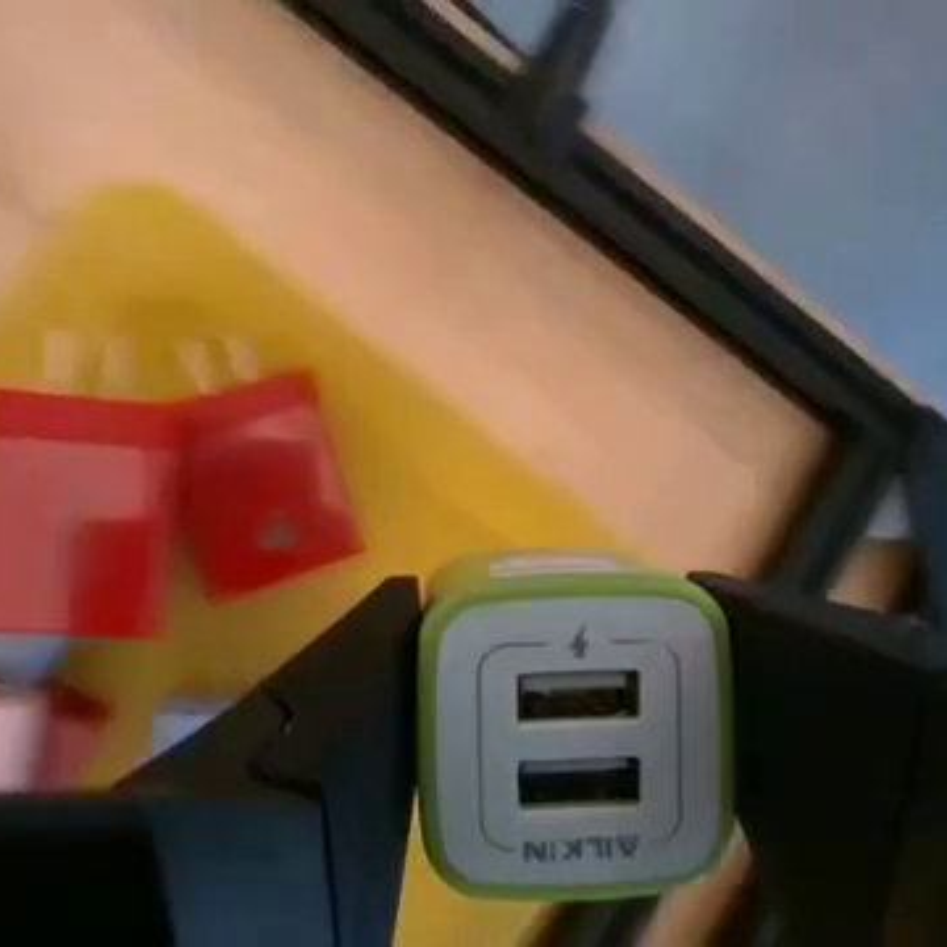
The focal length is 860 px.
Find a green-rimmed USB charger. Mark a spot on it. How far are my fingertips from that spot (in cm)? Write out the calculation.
Where the fingertips would meet: at (567, 616), depth ≈ 10.9 cm
Green-rimmed USB charger: at (574, 640), depth ≈ 8.3 cm
Forward = object depth − fingertip depth = 8.3 − 10.9 = -2.6 cm
Right of the fingertips ≈ -0.2 cm
Down from the fingertips ≈ -0.2 cm
Total distance = √(forward² + right² + down²) = √((-2.6)² + (-0.2)² + (-0.2)²) = 2.6 cm
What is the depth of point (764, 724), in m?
0.08
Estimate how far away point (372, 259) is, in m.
0.27
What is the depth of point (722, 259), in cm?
28.3
